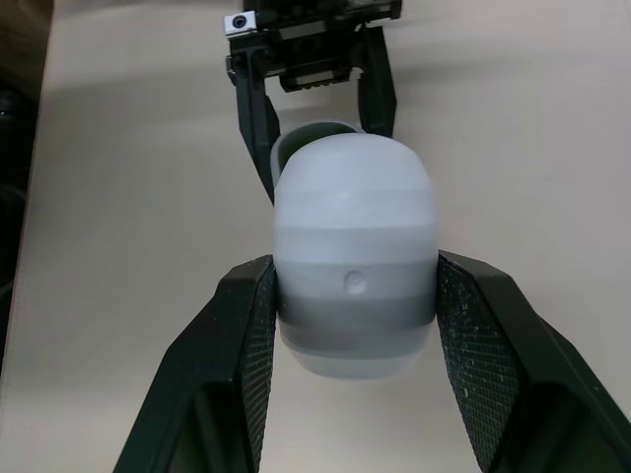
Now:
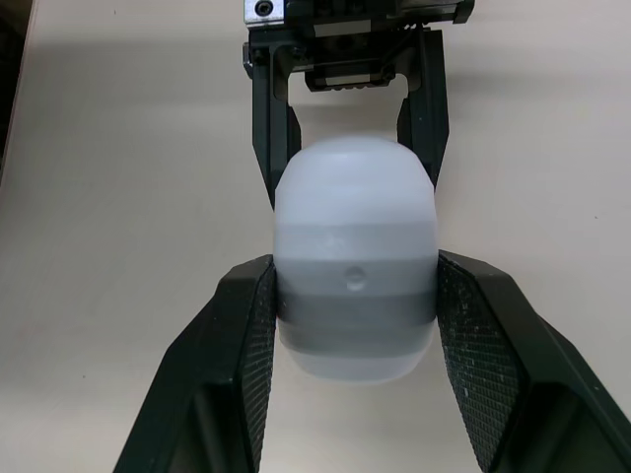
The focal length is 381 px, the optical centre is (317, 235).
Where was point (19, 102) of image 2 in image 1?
[43, 142]
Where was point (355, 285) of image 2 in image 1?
moved
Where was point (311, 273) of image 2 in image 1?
moved
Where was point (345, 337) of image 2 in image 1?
moved
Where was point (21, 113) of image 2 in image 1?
[45, 151]
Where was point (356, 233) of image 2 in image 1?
moved
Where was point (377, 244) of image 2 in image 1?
moved
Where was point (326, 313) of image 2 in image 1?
moved
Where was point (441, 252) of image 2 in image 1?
on the gripper
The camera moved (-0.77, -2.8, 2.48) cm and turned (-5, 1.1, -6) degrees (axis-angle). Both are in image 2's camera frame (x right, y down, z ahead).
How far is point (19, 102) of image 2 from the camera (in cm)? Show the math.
In image 1: (43, 142)
Lens distortion: too large to triangulate
Depth ≈ 23.0 cm
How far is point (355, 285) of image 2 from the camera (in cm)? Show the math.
In image 1: it moved, so can't triangulate
Depth ≈ 8.6 cm
